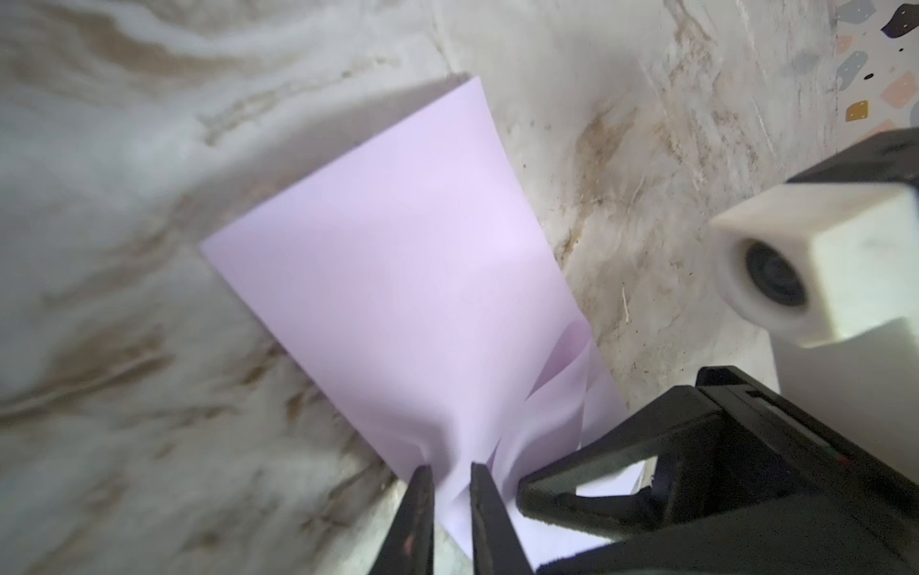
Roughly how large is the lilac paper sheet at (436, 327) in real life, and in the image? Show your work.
Actual size ≈ 12.2 cm
Endpoints: (337, 159), (523, 473)
Apparent size = √((523 − 337)² + (473 − 159)²) = 365 px
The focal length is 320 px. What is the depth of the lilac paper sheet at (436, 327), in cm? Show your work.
Depth = focal length × actual size ÷ apparent size = 320 × 12.2 ÷ 365 = 10.7 cm
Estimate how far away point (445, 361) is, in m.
0.11
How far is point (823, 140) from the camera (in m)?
0.37
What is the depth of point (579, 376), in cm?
14.3
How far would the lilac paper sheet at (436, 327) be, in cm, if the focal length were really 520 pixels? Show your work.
Depth = focal length × actual size ÷ apparent size = 520 × 12.2 ÷ 365 = 17.4 cm
